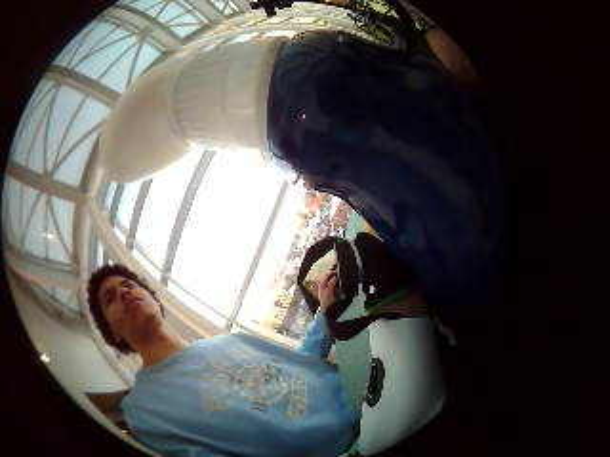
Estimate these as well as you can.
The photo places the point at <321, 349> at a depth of 38.6 centimeters.
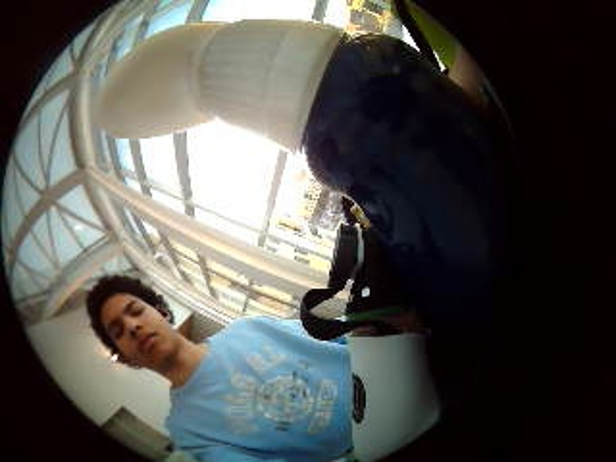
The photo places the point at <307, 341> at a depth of 27.5 centimeters.
